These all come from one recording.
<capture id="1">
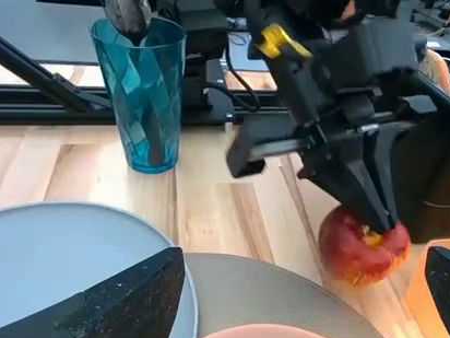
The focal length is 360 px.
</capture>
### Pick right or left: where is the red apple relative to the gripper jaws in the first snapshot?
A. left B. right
B.

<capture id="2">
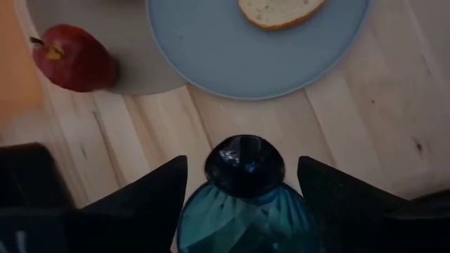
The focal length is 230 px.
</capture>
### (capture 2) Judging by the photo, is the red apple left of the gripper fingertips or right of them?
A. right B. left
B.

